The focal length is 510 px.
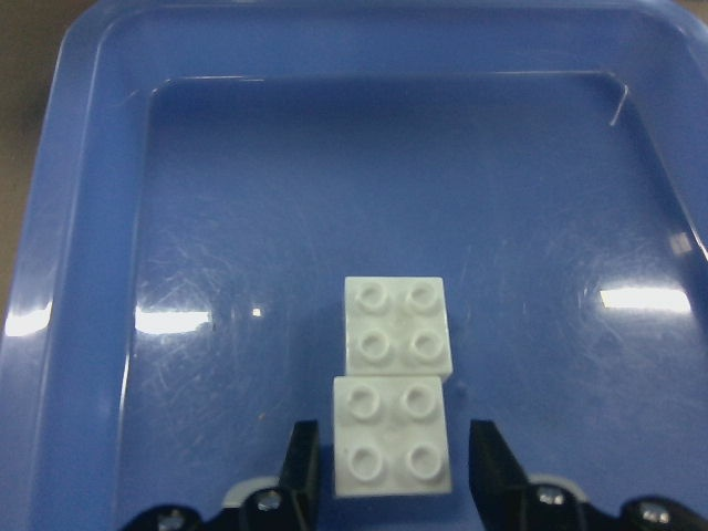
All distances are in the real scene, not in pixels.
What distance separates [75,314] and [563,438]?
0.157m

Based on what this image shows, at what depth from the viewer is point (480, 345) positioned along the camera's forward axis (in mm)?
179

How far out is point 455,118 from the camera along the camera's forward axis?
0.225 m

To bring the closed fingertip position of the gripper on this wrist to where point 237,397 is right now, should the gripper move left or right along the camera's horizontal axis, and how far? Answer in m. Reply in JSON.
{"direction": "left", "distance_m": 0.050}

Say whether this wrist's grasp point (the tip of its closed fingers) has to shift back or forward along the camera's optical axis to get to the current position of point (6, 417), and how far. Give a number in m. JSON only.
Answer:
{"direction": "back", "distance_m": 0.030}

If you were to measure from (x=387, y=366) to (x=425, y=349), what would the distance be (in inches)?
0.50

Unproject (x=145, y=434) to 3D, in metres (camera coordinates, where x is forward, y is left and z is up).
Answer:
(0.158, 0.065, -0.052)

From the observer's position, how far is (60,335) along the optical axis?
5.73 inches

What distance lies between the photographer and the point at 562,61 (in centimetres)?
23.9

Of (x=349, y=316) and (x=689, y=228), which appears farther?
(x=689, y=228)

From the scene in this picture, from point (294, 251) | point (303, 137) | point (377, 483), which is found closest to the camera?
point (377, 483)

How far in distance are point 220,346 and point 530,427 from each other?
0.346 ft

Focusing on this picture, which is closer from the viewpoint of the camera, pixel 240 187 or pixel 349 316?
pixel 349 316

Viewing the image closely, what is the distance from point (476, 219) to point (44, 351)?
0.152m

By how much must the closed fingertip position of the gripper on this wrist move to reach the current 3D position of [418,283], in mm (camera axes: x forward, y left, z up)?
(3, -8, 52)

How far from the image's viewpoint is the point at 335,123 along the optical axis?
0.219 meters

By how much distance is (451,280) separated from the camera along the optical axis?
7.47 inches

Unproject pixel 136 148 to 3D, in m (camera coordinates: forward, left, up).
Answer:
(0.203, 0.087, 0.046)

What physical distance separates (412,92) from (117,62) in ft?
0.400

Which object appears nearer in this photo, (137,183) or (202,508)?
(202,508)

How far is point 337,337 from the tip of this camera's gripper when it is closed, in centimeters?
4.1

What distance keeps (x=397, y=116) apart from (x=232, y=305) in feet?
0.357

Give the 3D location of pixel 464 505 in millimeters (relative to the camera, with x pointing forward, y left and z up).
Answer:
(156, -33, -73)

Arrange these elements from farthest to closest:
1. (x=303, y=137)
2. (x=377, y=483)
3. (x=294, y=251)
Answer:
(x=303, y=137) → (x=294, y=251) → (x=377, y=483)

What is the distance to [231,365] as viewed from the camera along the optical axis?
0.556 feet

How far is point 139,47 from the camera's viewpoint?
20.8 cm

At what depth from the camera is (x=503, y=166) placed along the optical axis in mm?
215
